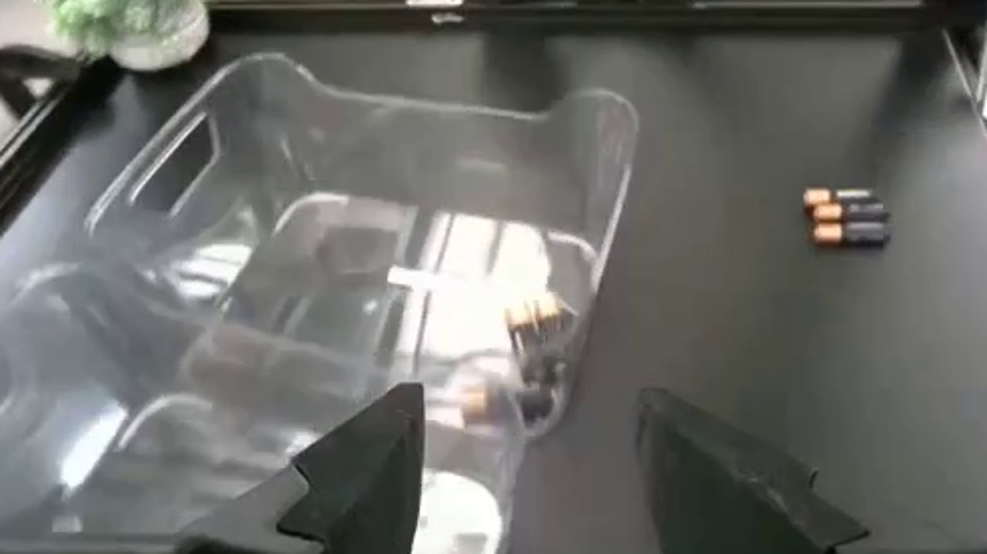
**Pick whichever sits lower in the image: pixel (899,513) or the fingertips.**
Pixel (899,513)

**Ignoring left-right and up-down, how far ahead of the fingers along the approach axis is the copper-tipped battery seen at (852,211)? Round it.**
About 13 inches

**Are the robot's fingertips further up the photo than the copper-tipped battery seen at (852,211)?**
No

